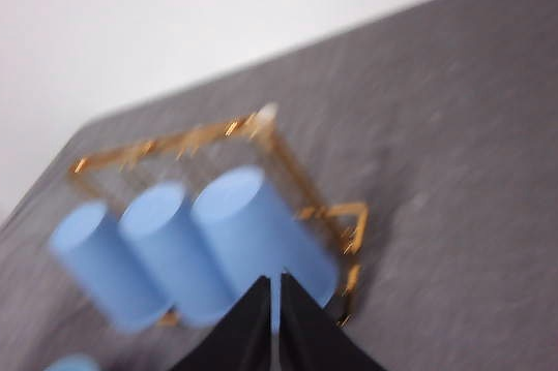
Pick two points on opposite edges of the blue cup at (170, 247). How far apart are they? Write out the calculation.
Real span ≈ 12.4 cm
Endpoints: (143, 192), (209, 323)
Span in the image = sqrt((209 - 143)^2 + (323 - 192)^2) = 147 px
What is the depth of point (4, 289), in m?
0.729
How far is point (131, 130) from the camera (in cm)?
91.5
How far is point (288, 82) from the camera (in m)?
0.715
